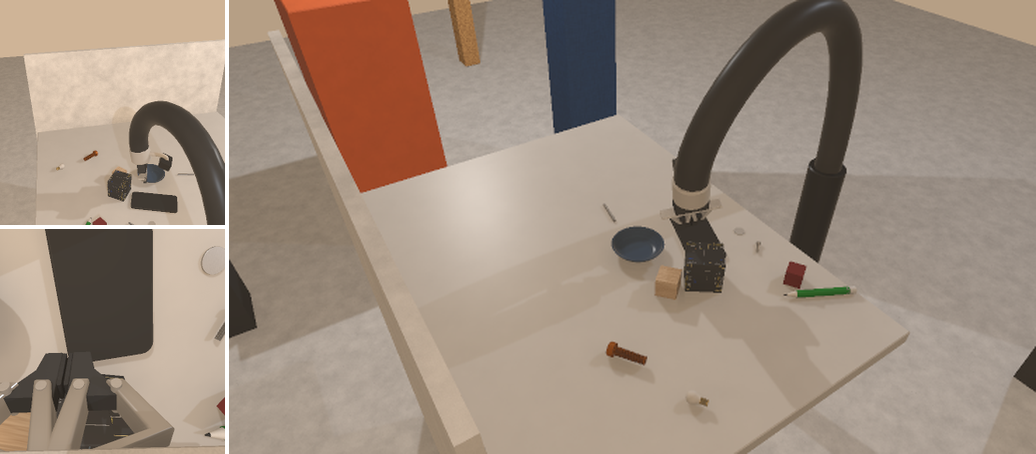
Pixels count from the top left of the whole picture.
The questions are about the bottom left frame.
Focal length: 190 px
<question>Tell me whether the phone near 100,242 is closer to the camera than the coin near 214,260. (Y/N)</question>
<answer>Y</answer>
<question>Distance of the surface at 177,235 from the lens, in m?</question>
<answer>About 0.142 m.</answer>
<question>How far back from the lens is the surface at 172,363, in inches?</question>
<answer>Its depth is about 8.0 in.</answer>
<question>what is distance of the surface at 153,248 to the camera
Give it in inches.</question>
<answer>I'd say 5.6 in.</answer>
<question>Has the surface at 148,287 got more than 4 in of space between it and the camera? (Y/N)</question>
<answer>Y</answer>
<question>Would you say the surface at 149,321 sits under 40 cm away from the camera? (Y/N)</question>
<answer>Y</answer>
